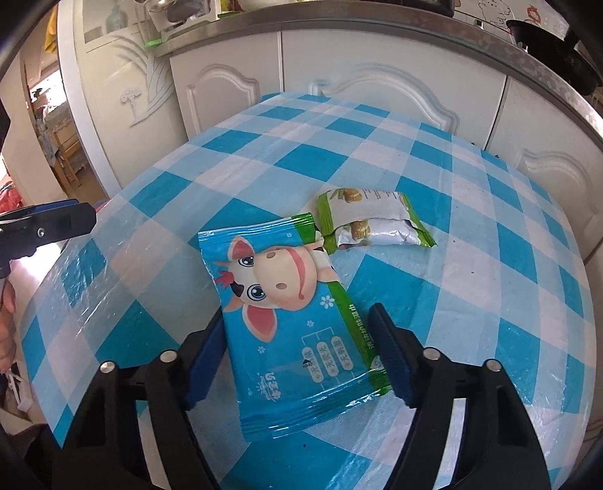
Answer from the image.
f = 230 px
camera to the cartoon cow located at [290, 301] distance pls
Somewhere near 11.4 cm.
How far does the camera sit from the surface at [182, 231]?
The depth is 16.2 cm.
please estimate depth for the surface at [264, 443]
That's 8.1 cm.
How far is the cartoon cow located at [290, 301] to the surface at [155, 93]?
Around 82.1 cm.
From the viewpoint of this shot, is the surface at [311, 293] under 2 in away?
Nope.
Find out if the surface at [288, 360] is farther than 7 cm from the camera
Yep.
